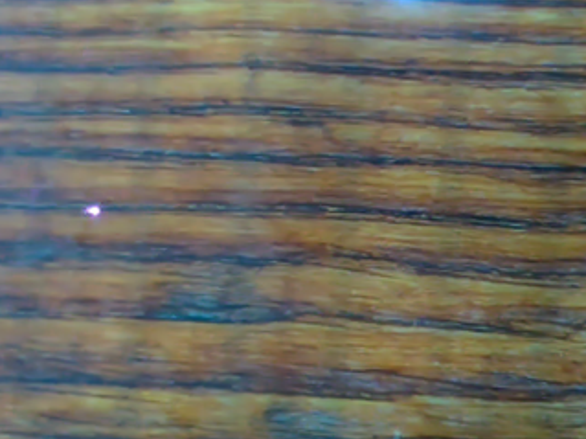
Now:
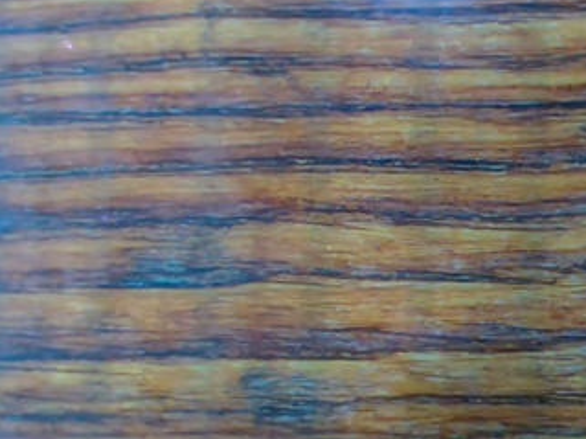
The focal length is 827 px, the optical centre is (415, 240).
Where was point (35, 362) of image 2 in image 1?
[69, 386]
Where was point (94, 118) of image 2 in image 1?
[138, 157]
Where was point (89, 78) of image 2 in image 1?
[134, 118]
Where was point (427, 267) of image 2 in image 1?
[446, 316]
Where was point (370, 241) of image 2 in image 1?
[393, 288]
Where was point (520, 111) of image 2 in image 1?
[542, 173]
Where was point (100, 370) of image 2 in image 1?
[130, 396]
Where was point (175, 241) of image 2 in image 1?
[208, 278]
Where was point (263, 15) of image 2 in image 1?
[304, 69]
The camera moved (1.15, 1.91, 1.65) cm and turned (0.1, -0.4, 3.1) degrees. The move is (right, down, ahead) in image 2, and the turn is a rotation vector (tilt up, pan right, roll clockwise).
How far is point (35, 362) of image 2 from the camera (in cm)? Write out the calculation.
Match in image 1: (69, 386)
Lens distortion: small
Corrected for the turn = (69, 386) rotated by (-0.1, 0.4, -3.1) degrees = (84, 405)
Parallax in x = 84 − 35 = 49 px
Pixels from centre = 84 − 415 = -331 px
Depth = (focal length × move right − pixels from centre × move ahead) / parallax = (827 × 1.15 − (-331) × 1.65) / 49 = (951.05 − (-546.15)) / 49 = 1497.2 / 49 = 30.6 cm
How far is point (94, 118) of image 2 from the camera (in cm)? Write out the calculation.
Match in image 1: (138, 157)
Lens distortion: small
Corrected for the turn = (138, 157) rotated by (-0.1, 0.4, -3.1) degrees = (140, 174)
Parallax in y = 174 − 118 = 56 px
Pixels from centre = 174 − 240 = -66 px
Depth = (focal length × move down − pixels from centre × move ahead) / parallax = (827 × 1.91 − (-66) × 1.65) / 56 = (1579.57 − (-108.9)) / 56 = 1688.47 / 56 = 30.2 cm
